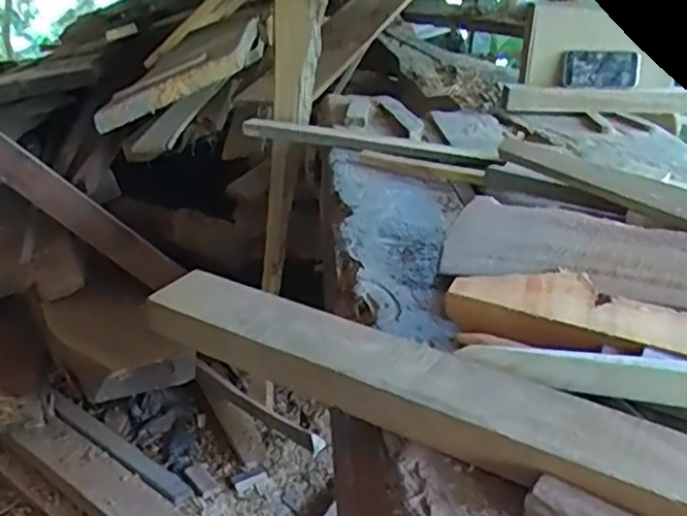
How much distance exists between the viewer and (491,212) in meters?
0.803

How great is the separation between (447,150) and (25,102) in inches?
46.15

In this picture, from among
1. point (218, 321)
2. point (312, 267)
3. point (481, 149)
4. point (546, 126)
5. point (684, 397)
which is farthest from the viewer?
point (312, 267)

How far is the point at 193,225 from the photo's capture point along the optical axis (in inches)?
64.38

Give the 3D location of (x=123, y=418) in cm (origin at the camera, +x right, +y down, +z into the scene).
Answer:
(-49.4, 36.0, 148.4)

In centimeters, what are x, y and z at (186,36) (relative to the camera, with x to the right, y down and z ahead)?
(-33.4, -46.9, 140.3)

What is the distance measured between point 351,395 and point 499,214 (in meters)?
0.366

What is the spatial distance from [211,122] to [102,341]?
0.612 meters

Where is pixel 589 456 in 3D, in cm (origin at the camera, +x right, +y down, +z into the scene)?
(16.4, 13.2, 44.0)

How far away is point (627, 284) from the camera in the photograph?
0.672m

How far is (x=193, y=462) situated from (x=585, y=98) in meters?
1.092

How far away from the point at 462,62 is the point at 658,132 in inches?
39.10

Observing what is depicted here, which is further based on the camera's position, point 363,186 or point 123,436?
point 123,436

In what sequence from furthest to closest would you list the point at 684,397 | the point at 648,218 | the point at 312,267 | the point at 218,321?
the point at 312,267, the point at 648,218, the point at 218,321, the point at 684,397

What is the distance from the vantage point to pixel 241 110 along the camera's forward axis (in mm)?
1552

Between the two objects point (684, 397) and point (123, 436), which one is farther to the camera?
point (123, 436)

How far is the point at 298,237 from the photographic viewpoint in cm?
138.3

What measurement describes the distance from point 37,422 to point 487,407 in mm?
1178

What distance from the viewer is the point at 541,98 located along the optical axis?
52.63 inches

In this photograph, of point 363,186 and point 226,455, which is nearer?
point 363,186

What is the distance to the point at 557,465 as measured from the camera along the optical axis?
1.451 ft

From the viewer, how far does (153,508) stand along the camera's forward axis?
1.263 metres

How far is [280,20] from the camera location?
1.227 m
